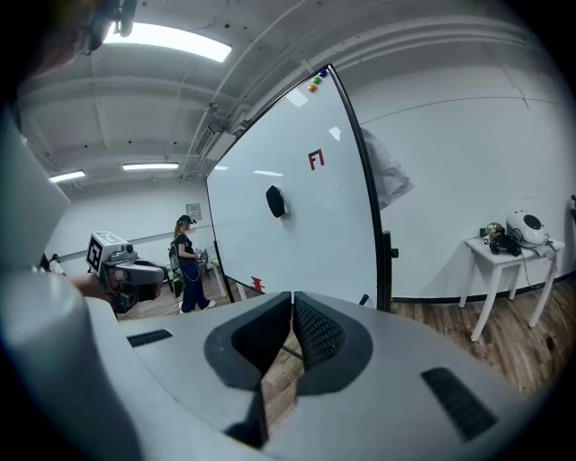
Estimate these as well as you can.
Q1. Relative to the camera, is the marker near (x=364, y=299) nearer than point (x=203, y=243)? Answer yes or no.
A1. yes

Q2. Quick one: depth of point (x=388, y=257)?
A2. 30.0 cm, roughly.

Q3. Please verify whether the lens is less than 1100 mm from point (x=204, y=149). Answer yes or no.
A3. no

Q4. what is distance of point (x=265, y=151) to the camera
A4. Point (x=265, y=151) sits about 53.4 cm away.

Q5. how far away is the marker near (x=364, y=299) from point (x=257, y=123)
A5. Just about 81.6 cm.

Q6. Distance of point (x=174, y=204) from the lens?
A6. Somewhere near 317.7 cm.

